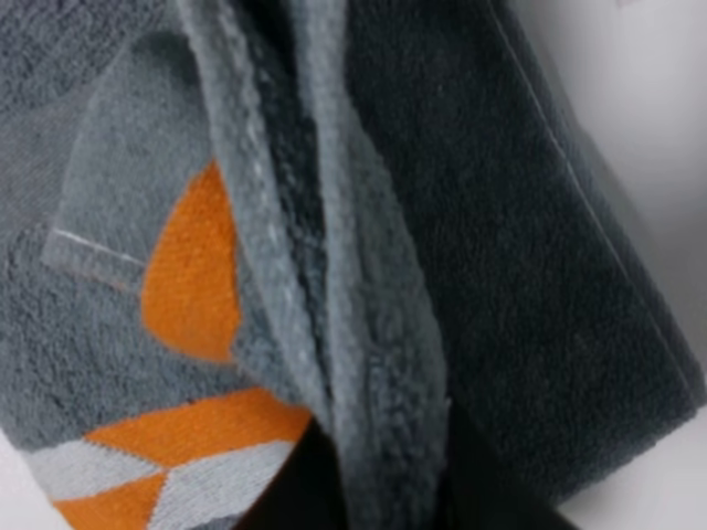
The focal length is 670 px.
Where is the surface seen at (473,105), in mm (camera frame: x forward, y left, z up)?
(159, -28, 36)

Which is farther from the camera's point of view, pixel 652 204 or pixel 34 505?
pixel 34 505

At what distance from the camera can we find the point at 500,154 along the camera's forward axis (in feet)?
0.526

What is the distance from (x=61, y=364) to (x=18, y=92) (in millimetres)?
69

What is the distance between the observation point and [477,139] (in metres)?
0.160

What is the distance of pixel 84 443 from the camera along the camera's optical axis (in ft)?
0.576

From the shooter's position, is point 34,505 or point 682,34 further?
point 34,505

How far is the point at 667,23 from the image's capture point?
15.5cm

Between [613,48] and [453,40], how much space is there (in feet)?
0.122

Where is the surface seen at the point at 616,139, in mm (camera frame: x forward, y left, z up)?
(161, -63, 29)

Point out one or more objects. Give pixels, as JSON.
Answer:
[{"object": "towel", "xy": [486, 244]}]

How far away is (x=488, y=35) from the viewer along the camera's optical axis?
15.8 cm

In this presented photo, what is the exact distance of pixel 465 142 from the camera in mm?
159

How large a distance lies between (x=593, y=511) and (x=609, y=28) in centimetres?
12.8

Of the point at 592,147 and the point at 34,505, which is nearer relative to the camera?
the point at 592,147

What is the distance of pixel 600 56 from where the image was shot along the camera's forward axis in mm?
158

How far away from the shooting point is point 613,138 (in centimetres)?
16.1

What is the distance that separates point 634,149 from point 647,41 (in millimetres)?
25
